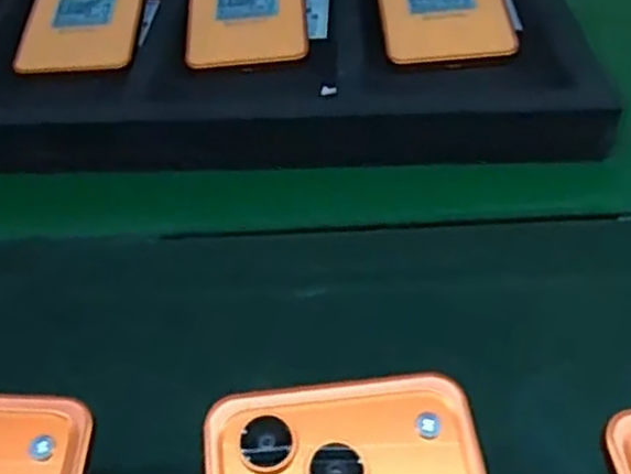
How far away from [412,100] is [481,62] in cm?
7.9

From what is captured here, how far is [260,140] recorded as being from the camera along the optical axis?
1.210ft

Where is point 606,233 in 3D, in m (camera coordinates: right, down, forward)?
(0.122, -0.002, 0.332)

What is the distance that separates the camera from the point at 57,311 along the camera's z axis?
12.36 inches

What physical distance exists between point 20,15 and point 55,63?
5.6 cm

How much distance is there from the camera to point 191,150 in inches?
15.12

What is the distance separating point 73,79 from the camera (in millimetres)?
448

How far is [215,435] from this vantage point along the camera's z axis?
0.710 feet

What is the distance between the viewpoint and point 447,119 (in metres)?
0.377

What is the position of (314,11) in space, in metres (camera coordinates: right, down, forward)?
(-0.001, -0.152, 0.516)

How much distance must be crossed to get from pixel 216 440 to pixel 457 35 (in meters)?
0.315

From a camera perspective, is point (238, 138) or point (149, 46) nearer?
point (238, 138)

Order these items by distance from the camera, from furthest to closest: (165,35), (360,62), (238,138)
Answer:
(165,35) > (360,62) > (238,138)

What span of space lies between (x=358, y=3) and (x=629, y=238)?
242 millimetres

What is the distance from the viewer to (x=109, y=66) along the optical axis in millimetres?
463

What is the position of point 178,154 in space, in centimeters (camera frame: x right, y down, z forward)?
(-7.0, -4.2, 38.6)

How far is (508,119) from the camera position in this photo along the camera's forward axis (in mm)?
378

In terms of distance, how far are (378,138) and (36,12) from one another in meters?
0.268

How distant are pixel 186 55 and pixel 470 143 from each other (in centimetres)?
18.5

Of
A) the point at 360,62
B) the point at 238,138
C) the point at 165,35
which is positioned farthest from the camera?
the point at 165,35

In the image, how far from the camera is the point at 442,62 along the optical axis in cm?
44.5

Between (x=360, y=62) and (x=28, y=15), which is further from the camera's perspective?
(x=28, y=15)

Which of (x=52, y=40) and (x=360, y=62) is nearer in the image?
(x=360, y=62)
